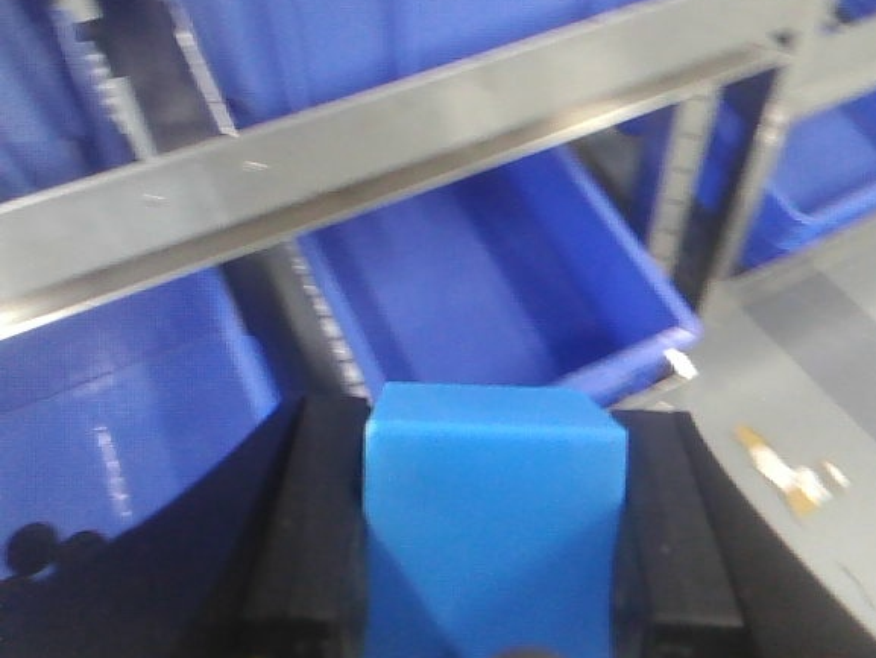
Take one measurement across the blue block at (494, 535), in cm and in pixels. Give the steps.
Actual size ~ 3.0 cm
Edge pixels: (368, 532), (614, 539)
Size in the image = sqrt((614 - 368)**2 + (539 - 532)**2) = 246 px
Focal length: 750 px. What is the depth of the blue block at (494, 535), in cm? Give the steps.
Depth = focal length * actual size / size in the image = 750 * 3.0 / 246 = 9.1 cm
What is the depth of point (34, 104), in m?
0.48
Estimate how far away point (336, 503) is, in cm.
9.0
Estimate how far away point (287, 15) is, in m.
0.46
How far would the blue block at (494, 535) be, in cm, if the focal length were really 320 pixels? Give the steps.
Depth = focal length * actual size / size in the image = 320 * 3.0 / 246 = 3.9 cm
